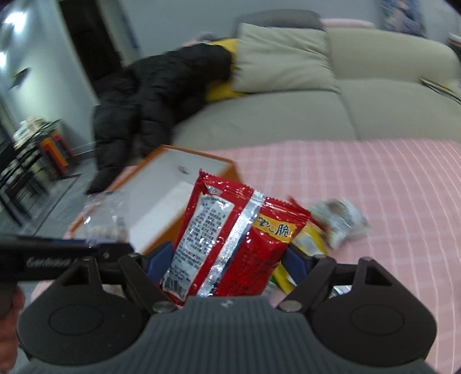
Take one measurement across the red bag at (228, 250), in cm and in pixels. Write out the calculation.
Physical size ≈ 6.5 cm
Endpoints: (179, 233), (275, 267)
Apparent size = √((275 − 179)² + (267 − 233)²) = 102 px
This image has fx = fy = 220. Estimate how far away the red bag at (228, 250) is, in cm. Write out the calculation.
Distance from the camera = focal length × physical size ÷ apparent size = 220 × 6.5 ÷ 102 = 14.0 cm
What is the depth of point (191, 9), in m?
1.003
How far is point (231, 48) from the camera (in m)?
0.871
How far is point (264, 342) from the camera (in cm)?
4.2
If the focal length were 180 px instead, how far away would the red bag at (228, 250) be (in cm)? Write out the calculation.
Distance from the camera = focal length × physical size ÷ apparent size = 180 × 6.5 ÷ 102 = 11.5 cm
